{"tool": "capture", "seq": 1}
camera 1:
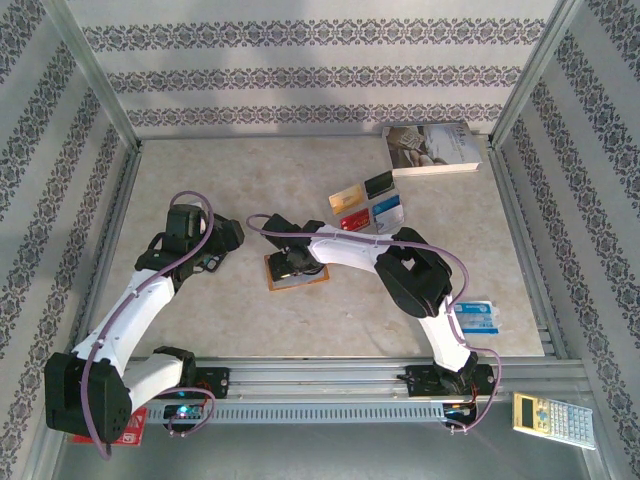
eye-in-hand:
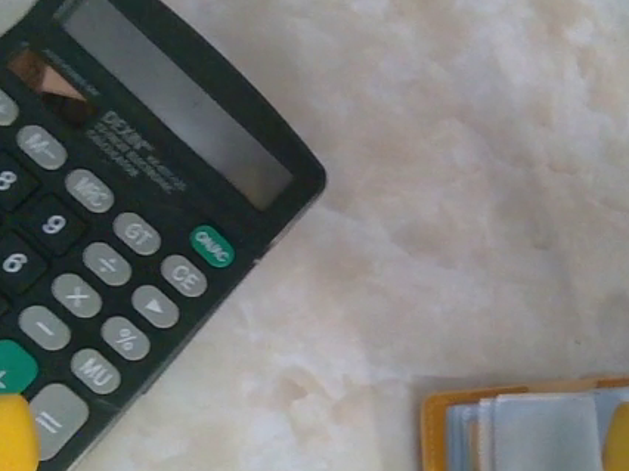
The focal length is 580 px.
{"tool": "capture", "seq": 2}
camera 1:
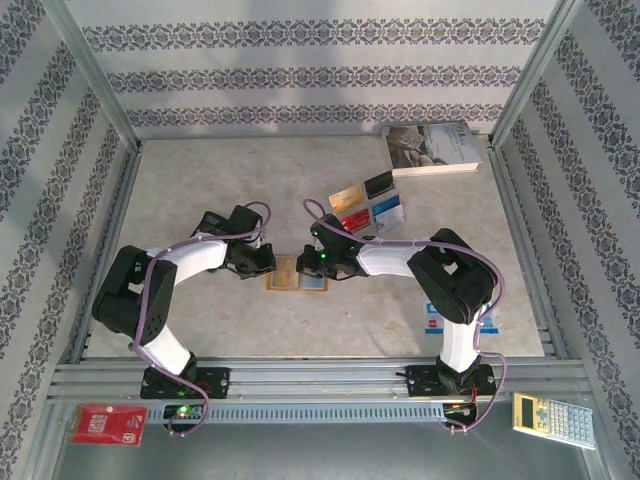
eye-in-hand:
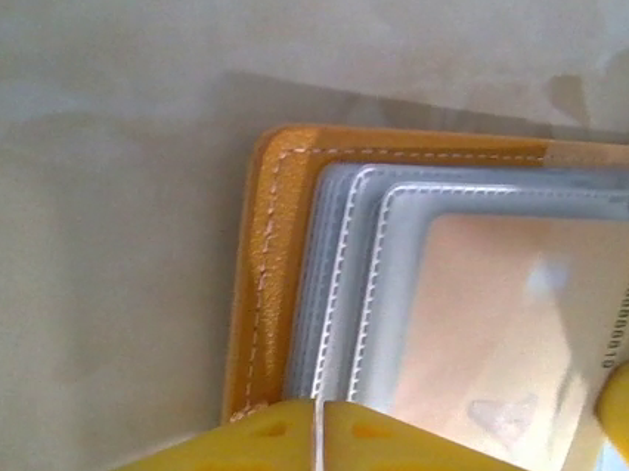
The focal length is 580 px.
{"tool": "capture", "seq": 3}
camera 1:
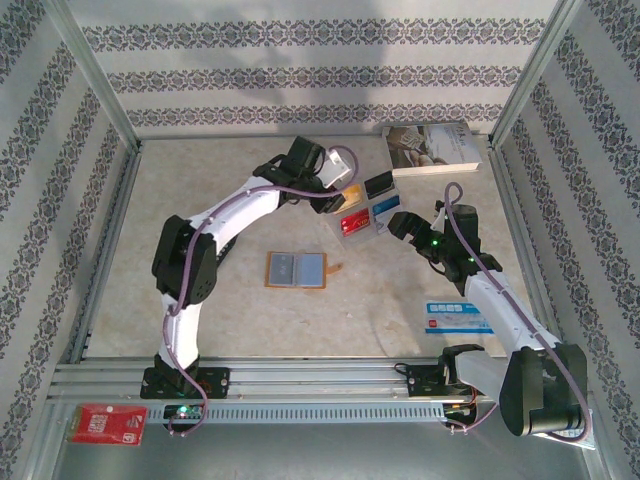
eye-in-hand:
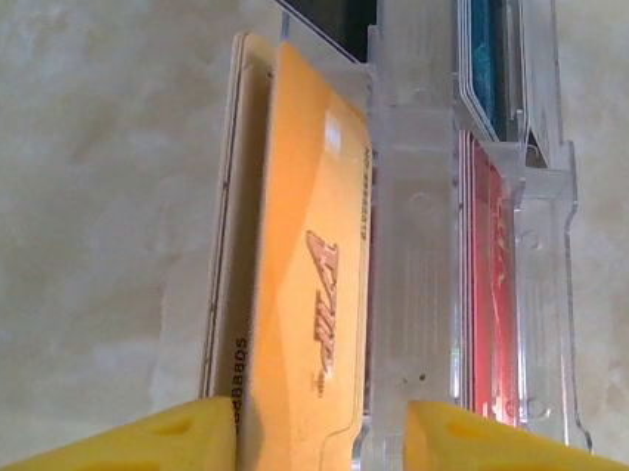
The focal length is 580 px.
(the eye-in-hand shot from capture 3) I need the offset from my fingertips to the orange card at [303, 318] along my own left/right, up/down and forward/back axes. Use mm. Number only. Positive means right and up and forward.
-3, +2, +28
